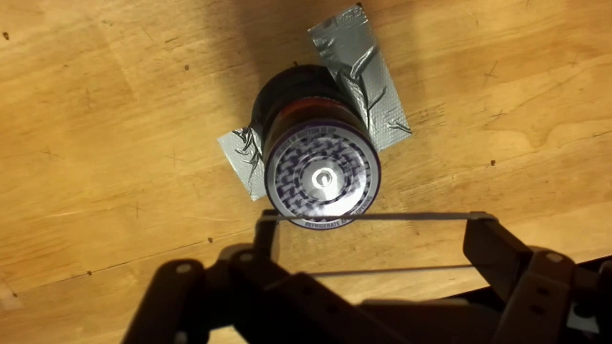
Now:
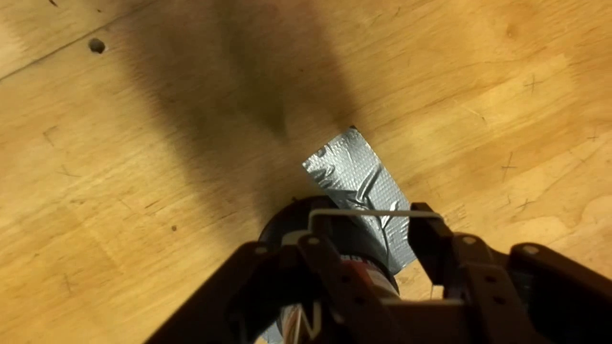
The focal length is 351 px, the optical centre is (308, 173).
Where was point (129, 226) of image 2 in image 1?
[149, 56]
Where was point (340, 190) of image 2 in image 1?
[337, 63]
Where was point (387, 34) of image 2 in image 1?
out of view
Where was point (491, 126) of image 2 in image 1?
[482, 31]
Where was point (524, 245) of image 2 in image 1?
on the gripper
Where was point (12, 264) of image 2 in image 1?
[44, 70]
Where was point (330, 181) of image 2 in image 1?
[330, 53]
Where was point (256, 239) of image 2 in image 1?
[255, 95]
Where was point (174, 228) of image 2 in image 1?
[186, 67]
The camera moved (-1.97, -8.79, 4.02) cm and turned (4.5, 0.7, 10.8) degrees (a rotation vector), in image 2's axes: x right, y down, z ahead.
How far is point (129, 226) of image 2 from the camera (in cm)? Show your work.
In image 1: (149, 56)
Lens distortion: small
Corrected for the turn = (149, 56) rotated by (-4.5, -0.7, -10.8) degrees = (131, 117)
Disparity in y = 117 - 226 = -109 px
Pixels from centre = 117 - 173 = -56 px
Depth = (focal length * move down - pixels from centre * move ahead) / disparity = (351 * (-8.79) - (-56) * 4.02) / (-109) = (-3085.29 - (-225.12)) / (-109) = -2860.17 / (-109) = 26.2 cm
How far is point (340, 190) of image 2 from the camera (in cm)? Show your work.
In image 1: (337, 63)
Lens distortion: small
Corrected for the turn = (337, 63) rotated by (-4.5, -0.7, -10.8) degrees = (314, 90)
Disparity in y = 90 - 190 = -100 px
Pixels from centre = 90 - 173 = -83 px
Depth = (focal length * move down - pixels from centre * move ahead) / disparity = (351 * (-8.79) - (-83) * 4.02) / (-100) = (-3085.29 - (-333.66)) / (-100) = -2751.63 / (-100) = 27.5 cm
